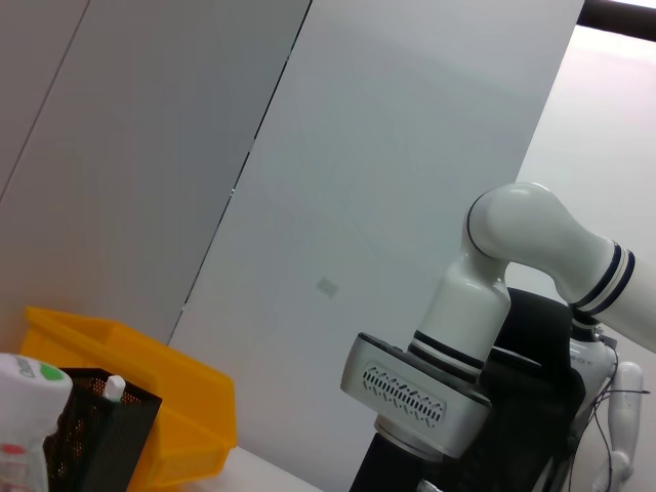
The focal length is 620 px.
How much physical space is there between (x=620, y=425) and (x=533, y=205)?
76.08 inches

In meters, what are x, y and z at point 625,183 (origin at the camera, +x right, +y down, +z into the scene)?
(1.183, -0.252, 2.446)

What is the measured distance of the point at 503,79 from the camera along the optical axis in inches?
36.13

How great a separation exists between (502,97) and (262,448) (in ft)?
2.04

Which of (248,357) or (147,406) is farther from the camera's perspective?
(248,357)

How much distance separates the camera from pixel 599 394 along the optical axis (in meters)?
2.22

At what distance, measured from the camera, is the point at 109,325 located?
741 mm

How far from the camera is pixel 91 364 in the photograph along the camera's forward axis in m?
0.60

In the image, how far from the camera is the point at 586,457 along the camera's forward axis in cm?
227.2

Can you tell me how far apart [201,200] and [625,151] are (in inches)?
83.67

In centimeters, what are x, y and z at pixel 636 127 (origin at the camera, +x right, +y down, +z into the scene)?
(125.5, -48.4, 251.1)

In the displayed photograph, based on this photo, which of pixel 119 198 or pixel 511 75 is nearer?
pixel 119 198

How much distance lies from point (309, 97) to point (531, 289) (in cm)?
175.2

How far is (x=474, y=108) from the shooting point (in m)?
0.92

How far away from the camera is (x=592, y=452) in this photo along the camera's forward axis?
2261 mm

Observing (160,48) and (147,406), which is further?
(160,48)

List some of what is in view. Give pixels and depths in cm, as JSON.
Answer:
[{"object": "trash can", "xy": [173, 410], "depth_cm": 69.4}, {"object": "pen holder", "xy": [97, 435], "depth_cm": 47.0}]

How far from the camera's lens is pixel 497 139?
91.1cm
